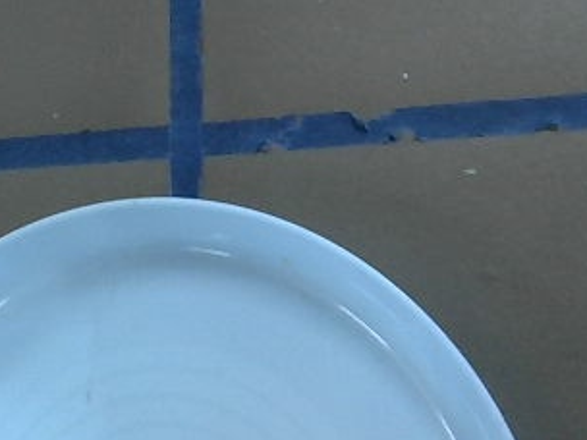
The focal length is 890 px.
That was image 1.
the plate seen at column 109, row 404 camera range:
0.24m
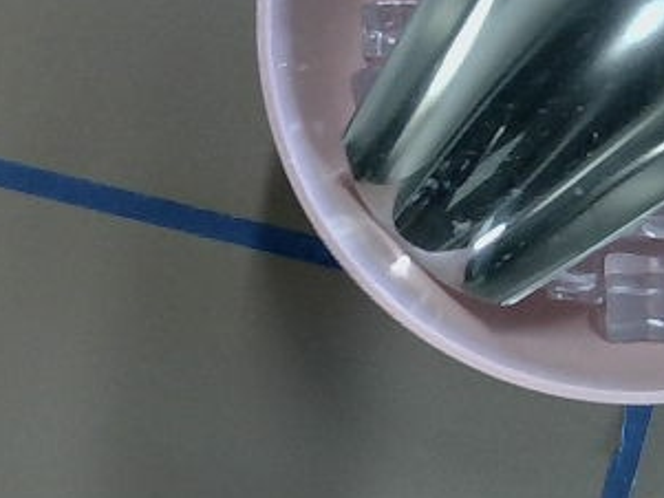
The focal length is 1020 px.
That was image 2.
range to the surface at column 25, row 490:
0.38m
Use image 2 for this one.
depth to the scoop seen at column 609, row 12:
0.27m
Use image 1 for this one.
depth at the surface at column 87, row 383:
0.24m
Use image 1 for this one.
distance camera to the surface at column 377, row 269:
0.24m
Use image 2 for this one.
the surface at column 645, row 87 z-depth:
0.28m
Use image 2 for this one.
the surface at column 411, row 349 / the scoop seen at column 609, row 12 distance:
0.14m
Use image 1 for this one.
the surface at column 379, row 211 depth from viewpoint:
0.24m
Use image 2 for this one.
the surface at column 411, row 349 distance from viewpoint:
0.36m
